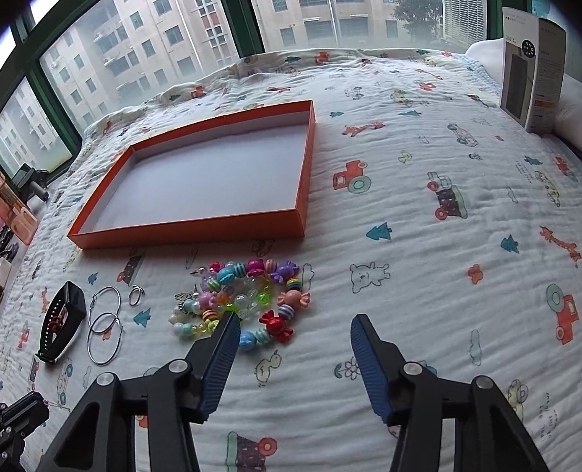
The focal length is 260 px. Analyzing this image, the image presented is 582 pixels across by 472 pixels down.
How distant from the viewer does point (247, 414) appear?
0.388 feet

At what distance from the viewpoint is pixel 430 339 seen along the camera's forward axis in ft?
0.404

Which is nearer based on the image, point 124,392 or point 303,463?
point 124,392

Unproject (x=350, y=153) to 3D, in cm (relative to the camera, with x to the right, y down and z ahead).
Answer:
(5.9, -8.3, 24.4)

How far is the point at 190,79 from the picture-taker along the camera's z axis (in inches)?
19.95

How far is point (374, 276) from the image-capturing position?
0.158m

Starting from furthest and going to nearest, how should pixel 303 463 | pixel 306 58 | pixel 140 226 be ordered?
pixel 306 58 > pixel 140 226 > pixel 303 463

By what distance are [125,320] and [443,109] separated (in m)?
0.438

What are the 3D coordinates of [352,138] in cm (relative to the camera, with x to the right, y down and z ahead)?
(6.7, -10.7, 26.1)

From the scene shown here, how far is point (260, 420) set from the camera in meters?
0.115

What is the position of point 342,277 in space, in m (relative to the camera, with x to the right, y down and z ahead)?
(0.034, 0.026, 0.163)

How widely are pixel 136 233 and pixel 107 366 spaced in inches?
4.82

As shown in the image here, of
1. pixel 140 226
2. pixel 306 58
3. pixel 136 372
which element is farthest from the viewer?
pixel 306 58

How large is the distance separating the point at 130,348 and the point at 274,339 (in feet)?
0.390

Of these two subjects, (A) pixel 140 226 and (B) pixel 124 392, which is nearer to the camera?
(B) pixel 124 392

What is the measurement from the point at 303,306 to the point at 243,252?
2.59 inches

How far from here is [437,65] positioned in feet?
1.227

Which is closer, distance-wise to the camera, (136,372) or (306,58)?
(136,372)

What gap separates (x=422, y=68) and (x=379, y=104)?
0.689 ft

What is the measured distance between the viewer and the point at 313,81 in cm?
39.5

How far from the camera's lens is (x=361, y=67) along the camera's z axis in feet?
1.313

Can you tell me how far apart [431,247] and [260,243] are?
4.94 inches

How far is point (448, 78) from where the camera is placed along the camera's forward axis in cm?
33.5
